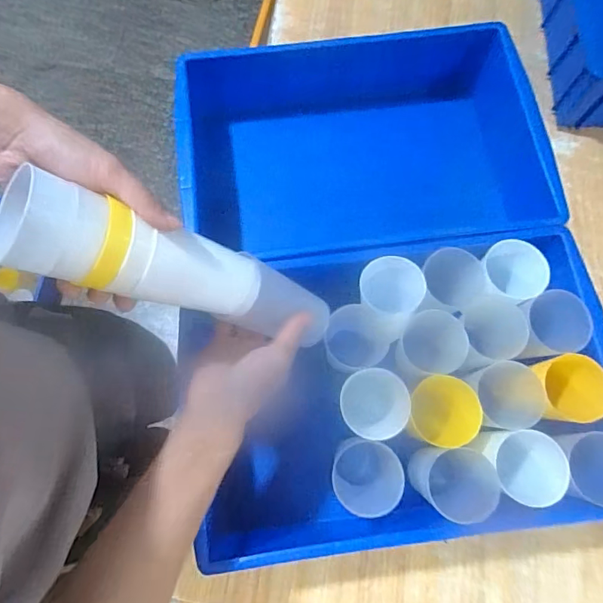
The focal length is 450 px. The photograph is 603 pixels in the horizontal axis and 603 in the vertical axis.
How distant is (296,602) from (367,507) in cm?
15.8

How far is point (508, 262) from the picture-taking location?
0.515 meters

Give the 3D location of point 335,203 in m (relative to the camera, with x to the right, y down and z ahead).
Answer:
(0.046, -0.135, 0.622)

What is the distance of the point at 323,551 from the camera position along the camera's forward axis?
0.393 metres

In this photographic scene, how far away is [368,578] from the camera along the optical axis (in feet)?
1.583

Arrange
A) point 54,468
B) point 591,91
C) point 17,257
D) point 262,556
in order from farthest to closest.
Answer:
point 591,91, point 262,556, point 54,468, point 17,257

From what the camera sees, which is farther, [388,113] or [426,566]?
[388,113]

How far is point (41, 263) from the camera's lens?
0.269m

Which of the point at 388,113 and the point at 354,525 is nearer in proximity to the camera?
the point at 354,525

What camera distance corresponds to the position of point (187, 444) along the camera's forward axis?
0.351 metres

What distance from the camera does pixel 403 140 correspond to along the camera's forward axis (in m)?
0.615

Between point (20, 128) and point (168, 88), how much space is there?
4.429ft

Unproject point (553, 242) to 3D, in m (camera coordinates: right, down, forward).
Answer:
(0.264, -0.062, 0.481)

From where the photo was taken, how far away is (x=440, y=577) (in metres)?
0.487

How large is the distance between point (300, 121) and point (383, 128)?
0.375ft

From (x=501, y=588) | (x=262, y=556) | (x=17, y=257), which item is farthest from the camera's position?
(x=501, y=588)

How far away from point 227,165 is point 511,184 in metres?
0.354

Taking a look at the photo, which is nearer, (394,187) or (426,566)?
(426,566)

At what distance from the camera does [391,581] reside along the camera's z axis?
0.483 metres

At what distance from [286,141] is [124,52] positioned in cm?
127.1

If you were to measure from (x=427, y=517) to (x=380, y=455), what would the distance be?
0.210 feet

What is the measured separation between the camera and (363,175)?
621mm

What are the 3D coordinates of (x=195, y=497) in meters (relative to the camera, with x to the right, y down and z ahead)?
(-0.079, 0.145, 0.340)
